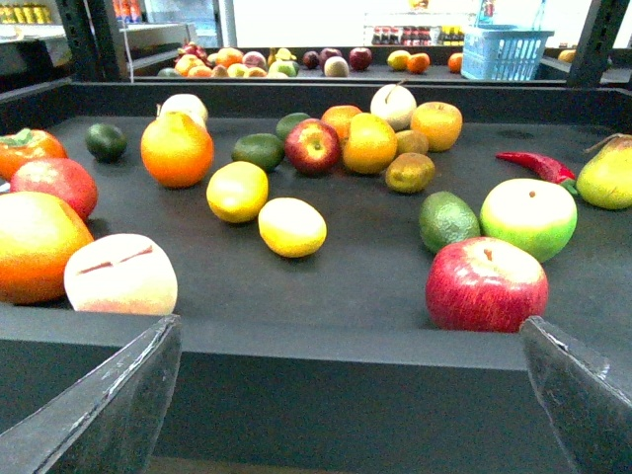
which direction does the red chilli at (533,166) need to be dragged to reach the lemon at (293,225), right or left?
Left
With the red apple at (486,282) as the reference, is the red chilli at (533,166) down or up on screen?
Up
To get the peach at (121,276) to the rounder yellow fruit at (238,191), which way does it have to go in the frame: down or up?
Up
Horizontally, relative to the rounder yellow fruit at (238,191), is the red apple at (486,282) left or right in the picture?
Right
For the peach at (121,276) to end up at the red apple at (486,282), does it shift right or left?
Right
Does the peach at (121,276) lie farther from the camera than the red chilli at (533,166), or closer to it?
Closer
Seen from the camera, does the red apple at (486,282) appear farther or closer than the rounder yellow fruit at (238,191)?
Closer
